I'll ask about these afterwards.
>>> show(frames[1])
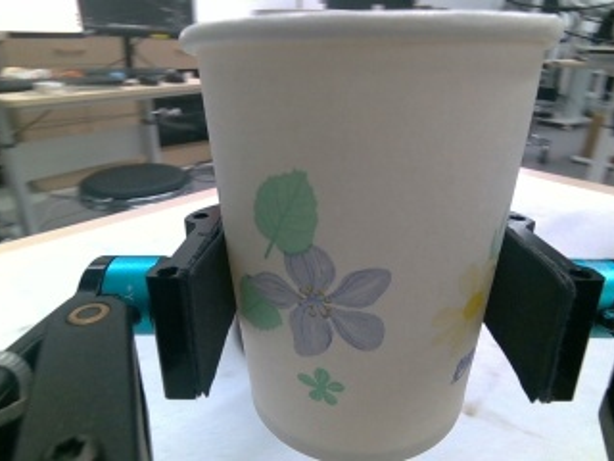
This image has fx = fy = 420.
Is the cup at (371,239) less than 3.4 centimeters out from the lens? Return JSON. {"result": false}
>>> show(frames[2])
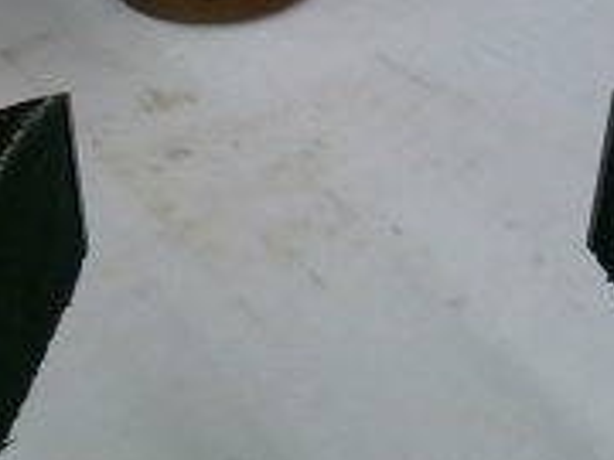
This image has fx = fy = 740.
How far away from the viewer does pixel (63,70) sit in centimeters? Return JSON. {"result_cm": 29.5}
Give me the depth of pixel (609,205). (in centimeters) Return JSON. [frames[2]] {"result_cm": 11.1}
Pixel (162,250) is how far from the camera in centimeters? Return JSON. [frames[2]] {"result_cm": 23.6}
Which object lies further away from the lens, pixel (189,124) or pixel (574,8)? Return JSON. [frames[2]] {"result": "pixel (574,8)"}
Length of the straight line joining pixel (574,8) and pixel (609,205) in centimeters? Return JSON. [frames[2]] {"result_cm": 25.2}
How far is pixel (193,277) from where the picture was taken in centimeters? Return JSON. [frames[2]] {"result_cm": 23.0}
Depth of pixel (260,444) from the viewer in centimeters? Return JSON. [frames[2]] {"result_cm": 19.6}
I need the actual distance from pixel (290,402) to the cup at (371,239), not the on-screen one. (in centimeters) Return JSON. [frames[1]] {"result_cm": 4.3}
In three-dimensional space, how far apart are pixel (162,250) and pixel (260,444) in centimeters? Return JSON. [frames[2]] {"result_cm": 7.2}
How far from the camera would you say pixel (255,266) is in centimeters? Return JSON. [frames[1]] {"result_cm": 8.0}
